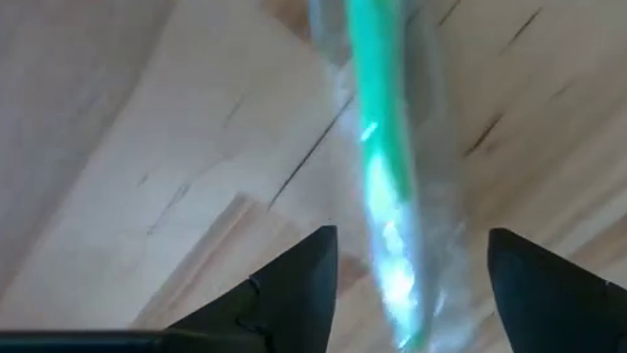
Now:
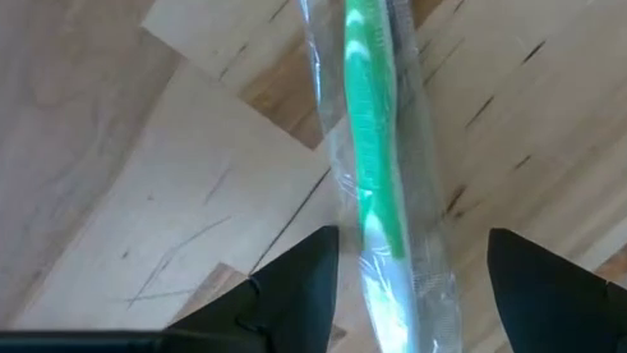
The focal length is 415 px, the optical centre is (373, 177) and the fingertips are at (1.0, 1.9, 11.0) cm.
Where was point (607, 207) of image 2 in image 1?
out of view
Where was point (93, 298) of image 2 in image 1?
[109, 231]
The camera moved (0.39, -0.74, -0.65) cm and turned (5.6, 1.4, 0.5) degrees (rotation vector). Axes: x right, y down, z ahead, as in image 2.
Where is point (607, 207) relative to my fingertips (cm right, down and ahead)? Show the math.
In image 1: out of view, so can't triangulate
Estimated depth: about 11.4 cm
Right of the camera = (x - centre x) * depth / focal length = (607 - 373) * 11.4 / 415 = 6.4 cm
Down from the camera = (y - centre y) * depth / focal length = (207 - 177) * 11.4 / 415 = 0.8 cm
Offset = (right, down, depth) - fingertips = (6.4, 0.8, 11.4) - (1.0, 1.9, 11.0) = (5.4, -1.1, 0.4) cm
Between the fingers? no
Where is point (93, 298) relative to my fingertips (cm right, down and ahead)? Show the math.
In image 1: (109, 231)
Lens distortion: small
Without the rotation = (109, 231) rotated by (-5.6, -1.4, -0.5) degrees = (90, 277)
Shift in y = 277 - 298 = -21 px
Pixels from centre = 277 - 177 = 100 px
Depth = (focal length * move down - pixels from centre * move ahead) / shift = (415 * (-0.74) - 100 * (-0.65)) / (-21) = (-307.1 - (-65)) / (-21) = -242.1 / (-21) = 11.5 cm
Right of the camera = (x - centre x) * depth / focal length = (93 - 373) * 11.5 / 415 = -7.8 cm
Down from the camera = (y - centre y) * depth / focal length = (298 - 177) * 11.5 / 415 = 3.4 cm
Offset = (right, down, depth) - fingertips = (-7.8, 3.4, 11.5) - (1.0, 1.9, 11.0) = (-8.8, 1.5, 0.5) cm
Between the fingers? no
